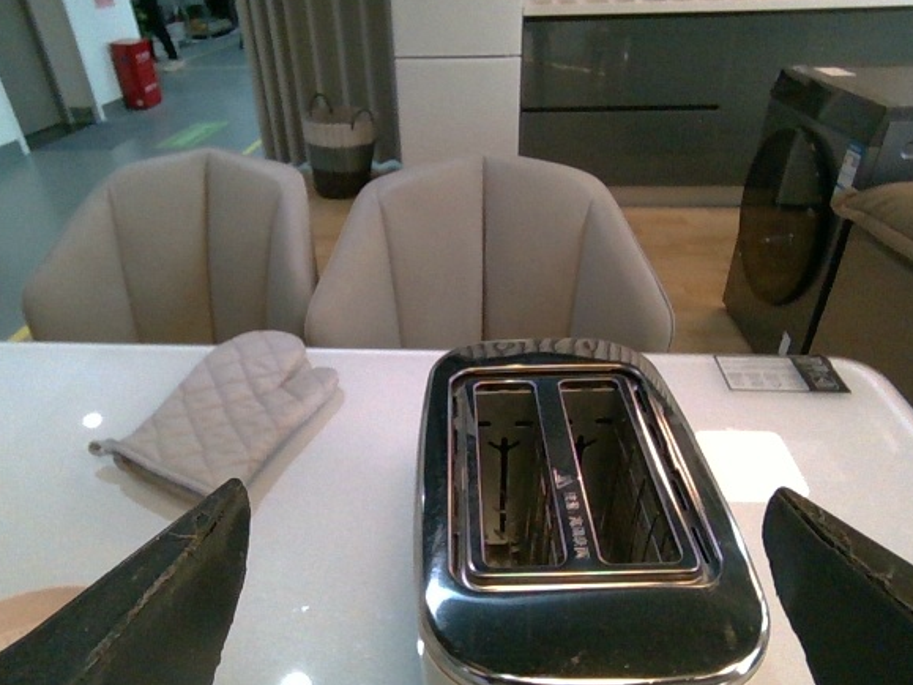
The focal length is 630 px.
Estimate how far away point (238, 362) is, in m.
0.713
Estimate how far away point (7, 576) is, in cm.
50.8
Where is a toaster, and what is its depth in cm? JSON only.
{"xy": [581, 621], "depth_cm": 25.7}
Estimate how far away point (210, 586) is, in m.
0.085
